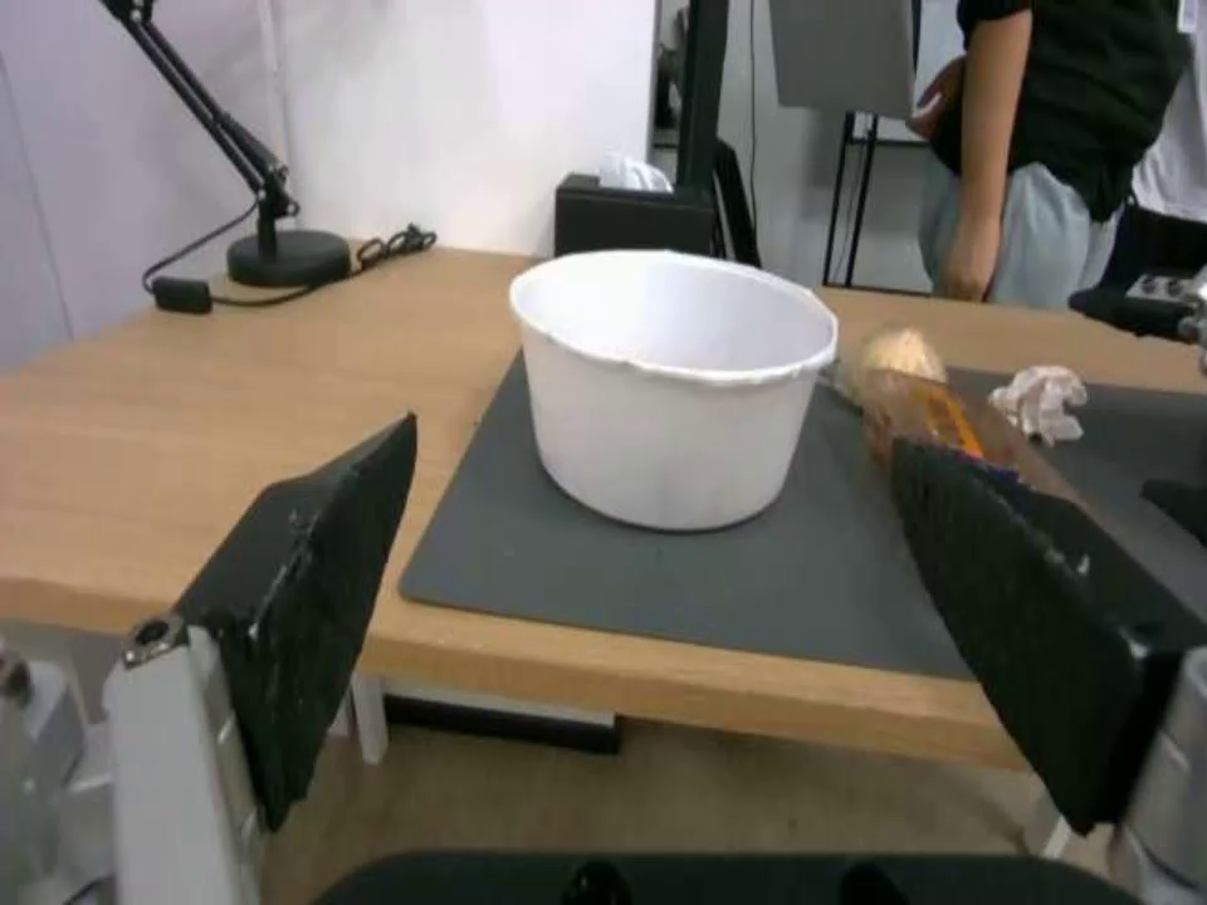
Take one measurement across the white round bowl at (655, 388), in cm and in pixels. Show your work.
Actual span ≈ 17.7 cm
Opposite edges: (527, 367), (803, 413)
Apparent span = √((803 - 527)² + (413 - 367)²) = 280 px
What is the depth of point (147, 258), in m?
0.955
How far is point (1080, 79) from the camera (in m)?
1.039
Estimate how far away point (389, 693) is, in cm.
127.7
